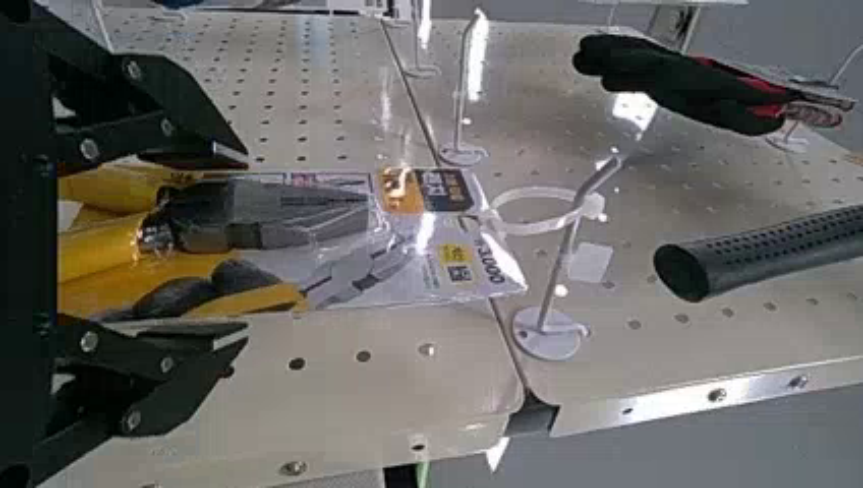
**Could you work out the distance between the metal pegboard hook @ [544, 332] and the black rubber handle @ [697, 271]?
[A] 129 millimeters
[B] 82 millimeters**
[B] 82 millimeters

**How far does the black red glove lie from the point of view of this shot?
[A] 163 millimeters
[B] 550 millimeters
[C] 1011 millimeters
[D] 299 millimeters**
[D] 299 millimeters

